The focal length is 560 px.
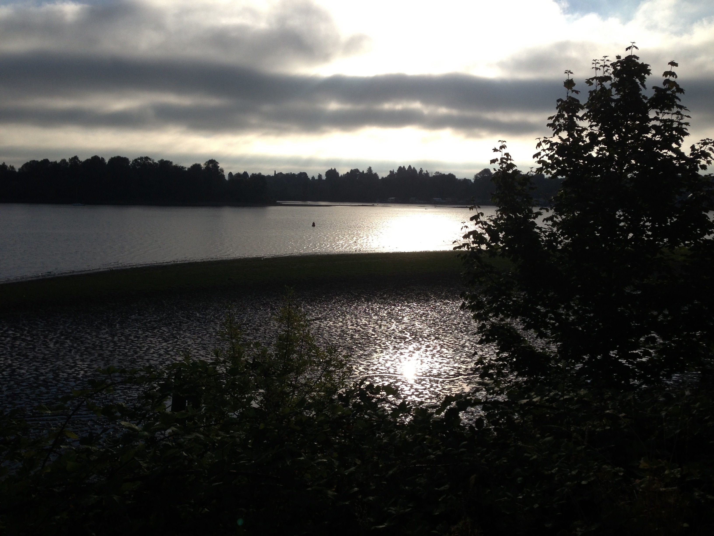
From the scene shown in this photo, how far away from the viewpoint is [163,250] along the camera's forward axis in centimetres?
4759

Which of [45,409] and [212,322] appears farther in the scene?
[212,322]

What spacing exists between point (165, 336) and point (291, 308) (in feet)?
33.4

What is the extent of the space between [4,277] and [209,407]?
33.0 m

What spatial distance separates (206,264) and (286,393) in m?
29.5

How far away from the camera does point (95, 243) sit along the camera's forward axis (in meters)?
53.0

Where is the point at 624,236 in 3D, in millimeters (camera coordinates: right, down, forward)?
(3684, -438, 7668)

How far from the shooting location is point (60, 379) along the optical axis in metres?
12.9

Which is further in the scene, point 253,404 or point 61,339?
point 61,339

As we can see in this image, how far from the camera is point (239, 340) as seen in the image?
8828 mm

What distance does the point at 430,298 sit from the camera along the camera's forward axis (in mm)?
23844

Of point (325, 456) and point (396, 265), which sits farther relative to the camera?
point (396, 265)

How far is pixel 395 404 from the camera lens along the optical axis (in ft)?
27.7

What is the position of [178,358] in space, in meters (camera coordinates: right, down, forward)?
(-4.68, 2.37, 14.60)

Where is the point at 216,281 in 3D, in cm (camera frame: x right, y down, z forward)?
(-678, 67, 2684)

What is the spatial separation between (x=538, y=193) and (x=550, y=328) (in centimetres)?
222

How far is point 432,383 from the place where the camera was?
12.7 meters

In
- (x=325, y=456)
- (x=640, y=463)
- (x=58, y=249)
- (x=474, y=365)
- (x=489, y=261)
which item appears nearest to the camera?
(x=640, y=463)

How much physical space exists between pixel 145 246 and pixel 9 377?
129ft

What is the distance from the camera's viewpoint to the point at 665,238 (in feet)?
25.0

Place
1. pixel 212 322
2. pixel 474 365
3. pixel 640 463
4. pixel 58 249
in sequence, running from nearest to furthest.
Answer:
pixel 640 463 → pixel 474 365 → pixel 212 322 → pixel 58 249

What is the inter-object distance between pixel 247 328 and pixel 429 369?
22.3 feet

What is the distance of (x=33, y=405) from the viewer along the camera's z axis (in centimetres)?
1129
